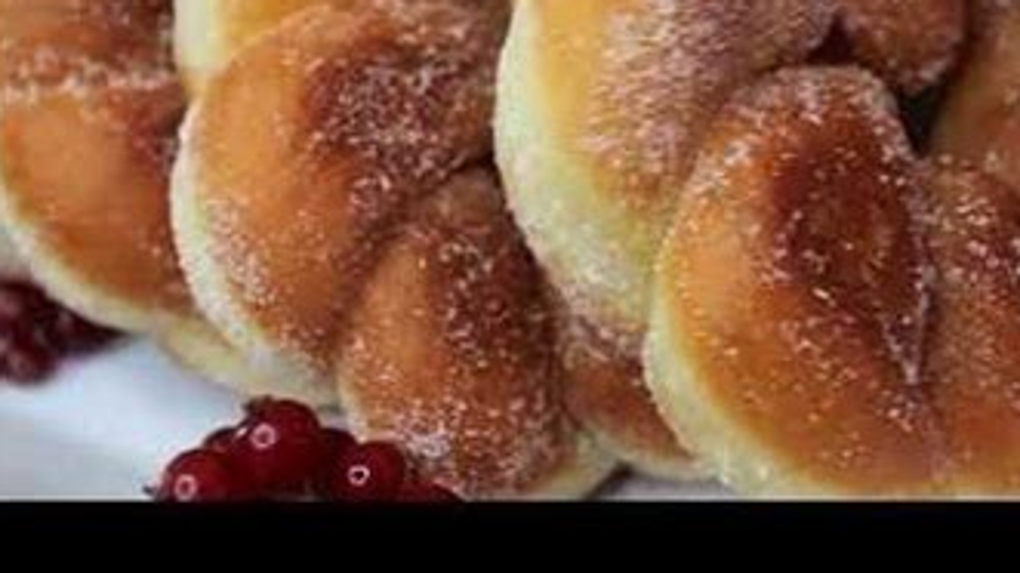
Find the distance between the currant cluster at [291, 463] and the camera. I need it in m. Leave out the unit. 0.482
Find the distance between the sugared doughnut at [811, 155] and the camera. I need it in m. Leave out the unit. 0.473
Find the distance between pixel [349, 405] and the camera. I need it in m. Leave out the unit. 0.498
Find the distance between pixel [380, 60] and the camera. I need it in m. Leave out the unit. 0.496
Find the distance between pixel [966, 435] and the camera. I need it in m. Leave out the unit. 0.474
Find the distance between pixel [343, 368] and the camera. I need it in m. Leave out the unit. 0.499
